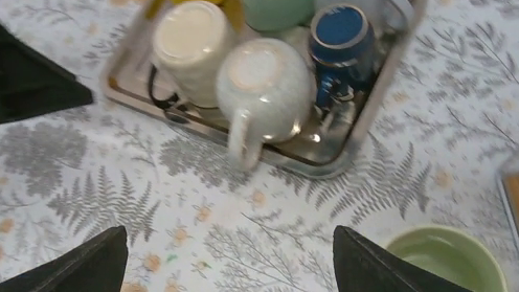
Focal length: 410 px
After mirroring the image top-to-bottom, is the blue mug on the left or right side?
right

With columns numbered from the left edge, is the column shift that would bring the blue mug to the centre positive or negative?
negative

